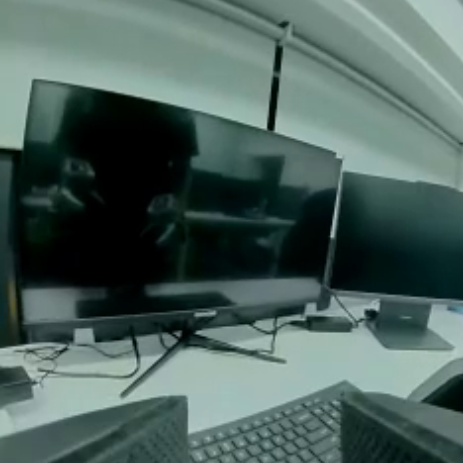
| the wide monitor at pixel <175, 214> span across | 370 millimetres |
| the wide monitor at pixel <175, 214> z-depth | 483 millimetres |
